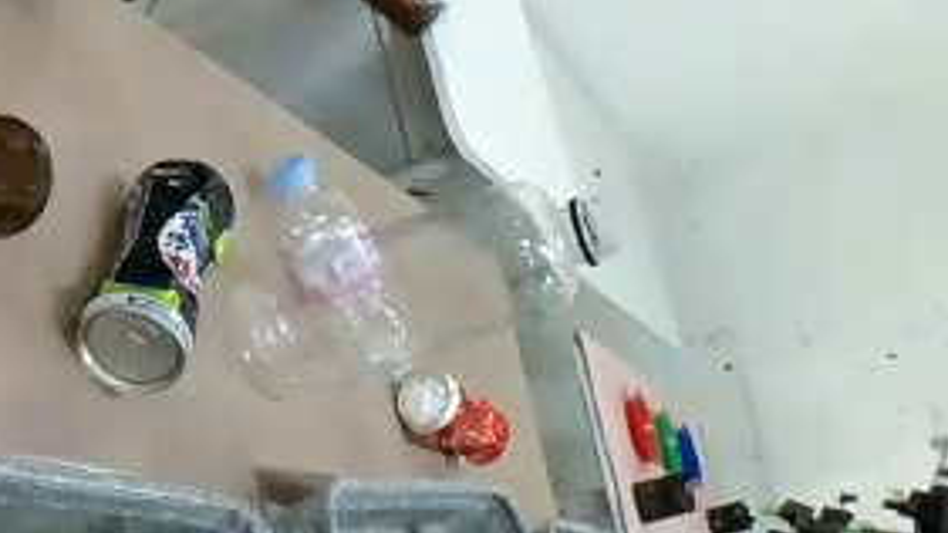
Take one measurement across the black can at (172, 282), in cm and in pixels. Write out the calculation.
Actual size ≈ 4.7 cm
Edge pixels: (116, 259), (203, 296)
Apparent size = √((203 − 116)² + (296 − 259)²) = 95 px
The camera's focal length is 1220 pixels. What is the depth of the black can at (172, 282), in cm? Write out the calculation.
Distance from the camera = focal length × actual size ÷ apparent size = 1220 × 4.7 ÷ 95 = 60.4 cm
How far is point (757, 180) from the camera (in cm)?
354.2
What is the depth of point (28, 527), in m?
0.481
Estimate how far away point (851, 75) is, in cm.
311.2
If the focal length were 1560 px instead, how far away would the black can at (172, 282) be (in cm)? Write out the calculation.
Distance from the camera = focal length × actual size ÷ apparent size = 1560 × 4.7 ÷ 95 = 77.2 cm
